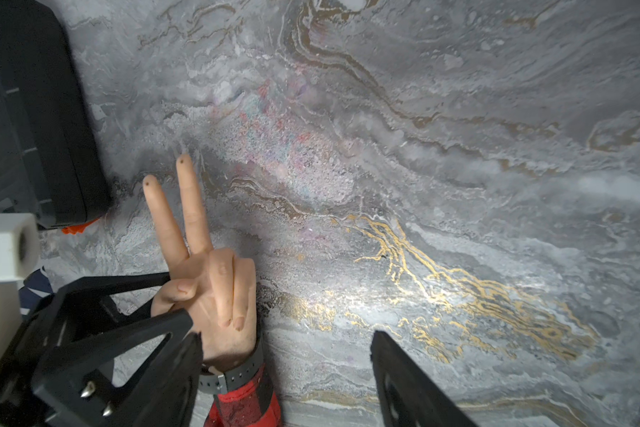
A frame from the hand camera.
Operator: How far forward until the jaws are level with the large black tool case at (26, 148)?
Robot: 225 mm.
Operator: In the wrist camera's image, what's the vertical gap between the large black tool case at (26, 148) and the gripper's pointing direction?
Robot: 21 mm up.
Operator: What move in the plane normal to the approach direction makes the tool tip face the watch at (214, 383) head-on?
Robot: 65 mm to the left / 130 mm down.
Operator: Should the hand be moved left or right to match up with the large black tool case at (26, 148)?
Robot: Left.
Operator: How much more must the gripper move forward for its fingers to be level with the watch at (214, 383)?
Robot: 60 mm.
